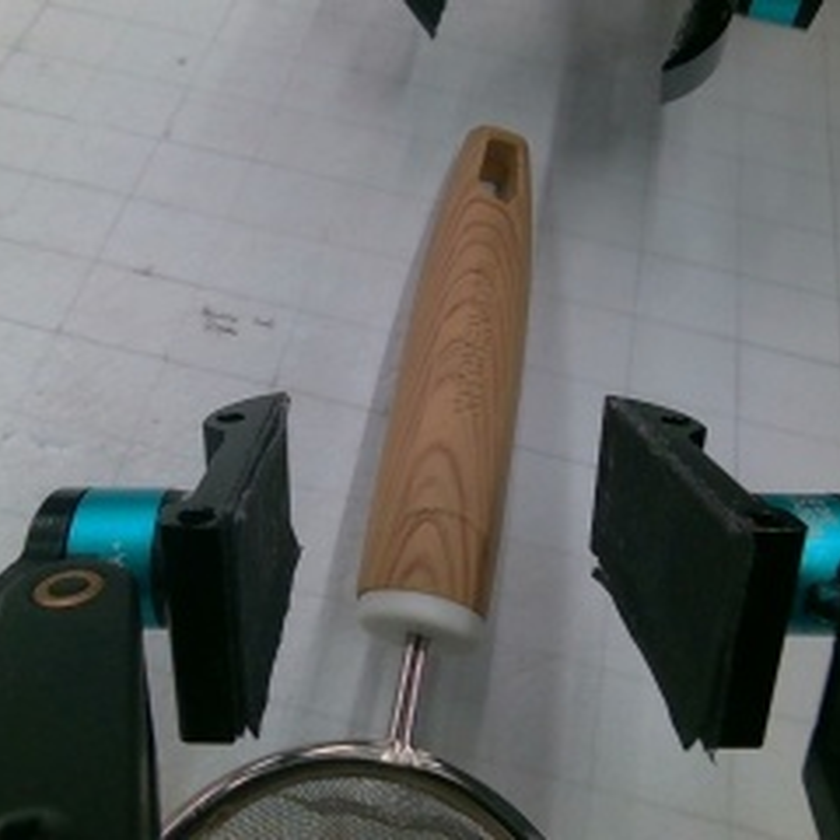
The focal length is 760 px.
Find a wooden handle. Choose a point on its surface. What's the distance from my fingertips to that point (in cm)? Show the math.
Where the fingertips would meet: at (436, 470), depth ≈ 11.4 cm
Wooden handle: at (449, 432), depth ≈ 12.7 cm
Forward = object depth - fingertip depth = 12.7 - 11.4 = 1.3 cm
Right of the fingertips ≈ 0.3 cm
Down from the fingertips ≈ -0.5 cm
Straight-line distance = √(forward² + right² + down²) = √(1.3² + 0.3² + (-0.5)²) = 1.4 cm
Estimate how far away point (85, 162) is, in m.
0.181
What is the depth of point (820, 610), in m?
0.073
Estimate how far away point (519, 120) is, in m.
0.197
